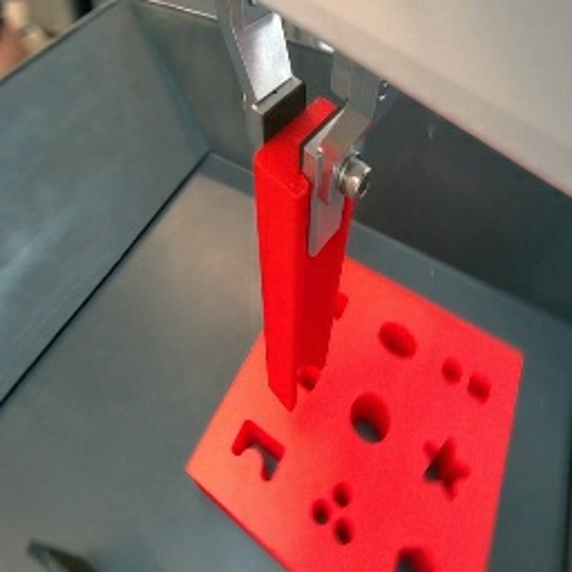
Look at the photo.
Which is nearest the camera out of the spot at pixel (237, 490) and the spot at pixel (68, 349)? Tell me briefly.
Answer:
Closer: the spot at pixel (237, 490)
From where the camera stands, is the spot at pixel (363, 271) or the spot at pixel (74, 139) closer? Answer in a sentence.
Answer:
The spot at pixel (363, 271) is nearer.
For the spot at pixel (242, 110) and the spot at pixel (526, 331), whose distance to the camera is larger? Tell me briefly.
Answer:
The spot at pixel (242, 110), I'd say.
